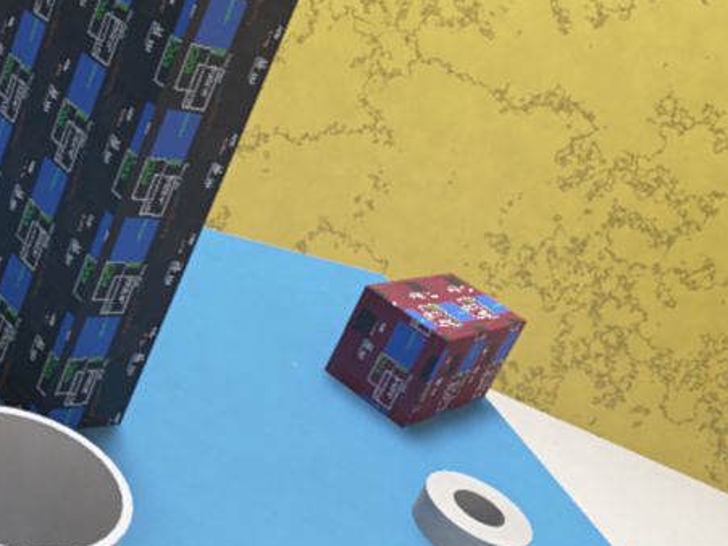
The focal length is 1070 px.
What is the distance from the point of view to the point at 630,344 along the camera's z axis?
281.4 cm

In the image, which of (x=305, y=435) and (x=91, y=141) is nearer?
(x=91, y=141)

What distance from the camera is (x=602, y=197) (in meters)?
2.693

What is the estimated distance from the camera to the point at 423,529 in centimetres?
59.5

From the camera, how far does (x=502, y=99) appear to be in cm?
262.1

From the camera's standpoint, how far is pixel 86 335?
499mm

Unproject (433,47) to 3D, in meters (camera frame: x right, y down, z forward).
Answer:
(0.162, -0.533, 2.586)

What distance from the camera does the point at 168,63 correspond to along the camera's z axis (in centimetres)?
44.9

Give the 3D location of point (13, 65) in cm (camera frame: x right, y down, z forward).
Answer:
(-17.3, -10.3, 51.9)

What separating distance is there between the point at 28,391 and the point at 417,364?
270mm

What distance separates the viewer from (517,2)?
2.548 metres

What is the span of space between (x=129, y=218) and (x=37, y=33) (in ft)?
0.357

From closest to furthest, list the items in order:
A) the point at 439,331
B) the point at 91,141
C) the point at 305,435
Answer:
the point at 91,141
the point at 305,435
the point at 439,331

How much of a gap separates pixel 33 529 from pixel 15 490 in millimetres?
16

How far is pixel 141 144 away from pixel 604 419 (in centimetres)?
256.4

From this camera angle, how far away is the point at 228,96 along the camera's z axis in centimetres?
48.2
